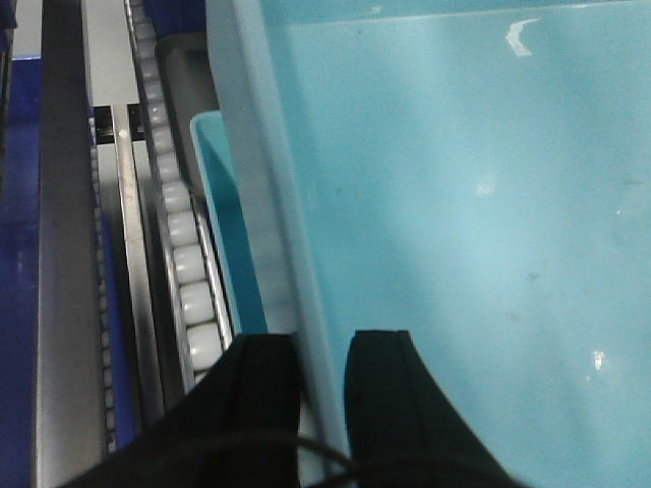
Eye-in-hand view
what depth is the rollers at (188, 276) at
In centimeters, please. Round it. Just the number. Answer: 42
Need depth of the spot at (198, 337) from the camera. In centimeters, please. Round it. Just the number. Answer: 39
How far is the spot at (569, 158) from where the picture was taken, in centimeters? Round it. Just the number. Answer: 21
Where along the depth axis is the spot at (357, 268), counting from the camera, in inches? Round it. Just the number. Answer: 7
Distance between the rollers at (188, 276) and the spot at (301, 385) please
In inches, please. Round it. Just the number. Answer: 13
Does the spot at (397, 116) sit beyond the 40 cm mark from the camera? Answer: Nope
